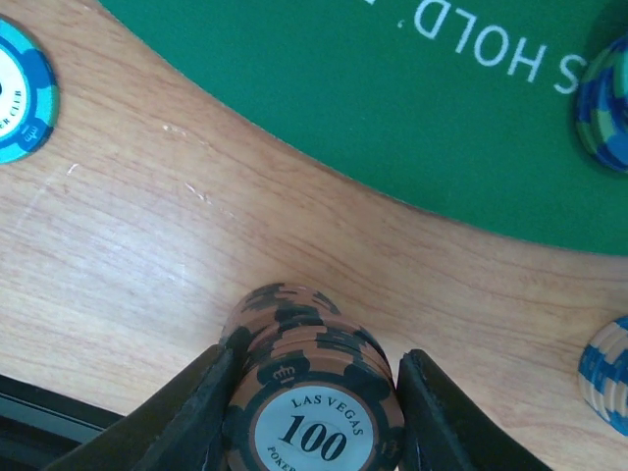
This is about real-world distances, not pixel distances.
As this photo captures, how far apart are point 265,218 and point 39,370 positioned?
9.0 centimetres

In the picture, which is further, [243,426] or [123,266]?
[123,266]

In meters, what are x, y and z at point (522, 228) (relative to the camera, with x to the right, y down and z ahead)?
(0.063, -0.002, 0.116)

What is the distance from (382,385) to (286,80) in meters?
0.082

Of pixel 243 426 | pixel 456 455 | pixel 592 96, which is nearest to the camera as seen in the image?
pixel 456 455

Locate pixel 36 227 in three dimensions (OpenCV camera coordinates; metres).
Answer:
(-0.084, -0.002, 0.115)

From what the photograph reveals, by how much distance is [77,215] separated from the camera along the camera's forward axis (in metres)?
0.114

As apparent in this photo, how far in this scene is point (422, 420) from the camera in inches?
2.81

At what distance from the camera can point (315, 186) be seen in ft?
0.375

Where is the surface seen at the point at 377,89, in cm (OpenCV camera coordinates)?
(1.8, -4.1, 10.7)

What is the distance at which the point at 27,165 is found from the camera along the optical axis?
11.1cm

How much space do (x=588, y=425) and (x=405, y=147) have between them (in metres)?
0.116

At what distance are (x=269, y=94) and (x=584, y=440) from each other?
0.156m

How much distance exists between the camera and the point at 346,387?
0.079 metres

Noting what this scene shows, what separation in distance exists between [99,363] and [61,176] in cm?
6.0

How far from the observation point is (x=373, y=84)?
0.351 ft

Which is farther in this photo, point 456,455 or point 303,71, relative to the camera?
point 303,71

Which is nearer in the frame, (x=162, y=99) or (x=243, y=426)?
(x=243, y=426)

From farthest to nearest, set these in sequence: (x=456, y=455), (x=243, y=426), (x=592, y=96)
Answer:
1. (x=592, y=96)
2. (x=243, y=426)
3. (x=456, y=455)

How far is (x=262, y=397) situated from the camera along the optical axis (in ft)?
0.256

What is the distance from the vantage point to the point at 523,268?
0.120 m

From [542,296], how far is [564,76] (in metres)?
0.066

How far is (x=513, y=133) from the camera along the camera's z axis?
0.361 feet
